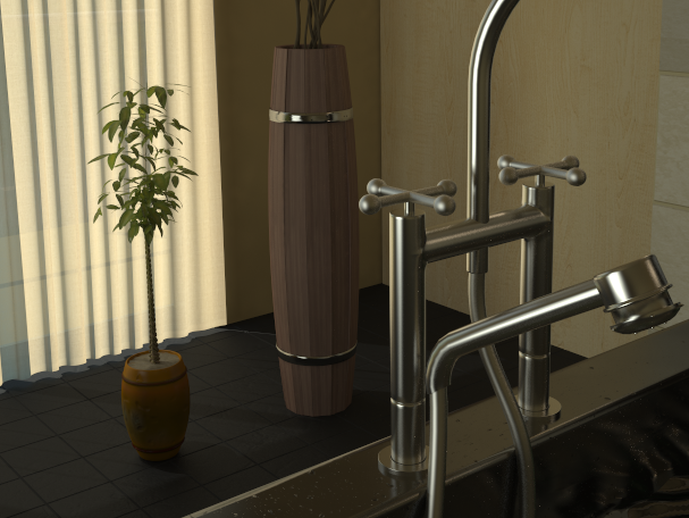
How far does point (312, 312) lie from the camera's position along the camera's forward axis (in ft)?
8.60

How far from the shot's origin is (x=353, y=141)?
8.48 feet

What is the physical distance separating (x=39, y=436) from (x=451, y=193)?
6.77 ft

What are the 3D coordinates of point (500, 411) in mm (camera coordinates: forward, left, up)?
(996, -152, -148)

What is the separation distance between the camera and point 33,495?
7.75 feet

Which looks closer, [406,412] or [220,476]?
[406,412]

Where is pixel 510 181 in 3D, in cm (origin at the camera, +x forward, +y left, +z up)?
(90, -15, 7)

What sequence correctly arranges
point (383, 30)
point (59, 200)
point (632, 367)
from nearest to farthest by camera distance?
point (632, 367)
point (59, 200)
point (383, 30)

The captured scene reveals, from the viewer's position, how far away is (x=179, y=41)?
3038mm

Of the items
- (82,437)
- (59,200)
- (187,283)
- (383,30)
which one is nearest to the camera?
(82,437)

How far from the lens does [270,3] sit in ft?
10.6

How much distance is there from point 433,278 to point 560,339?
1.91 feet

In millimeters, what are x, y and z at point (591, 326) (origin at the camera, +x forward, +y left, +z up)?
(3045, -744, -202)

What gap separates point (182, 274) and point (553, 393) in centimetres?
229

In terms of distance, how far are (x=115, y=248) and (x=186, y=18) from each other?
0.73 meters

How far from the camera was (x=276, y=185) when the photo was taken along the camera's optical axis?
2.57m

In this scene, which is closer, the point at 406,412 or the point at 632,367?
the point at 406,412

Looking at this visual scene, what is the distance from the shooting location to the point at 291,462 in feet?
8.16

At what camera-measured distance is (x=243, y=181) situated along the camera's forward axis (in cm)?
333

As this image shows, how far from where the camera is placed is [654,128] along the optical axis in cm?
273

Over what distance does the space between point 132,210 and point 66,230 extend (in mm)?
708

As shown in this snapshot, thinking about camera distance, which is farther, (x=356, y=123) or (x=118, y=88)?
(x=356, y=123)

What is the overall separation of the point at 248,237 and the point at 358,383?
0.73 metres
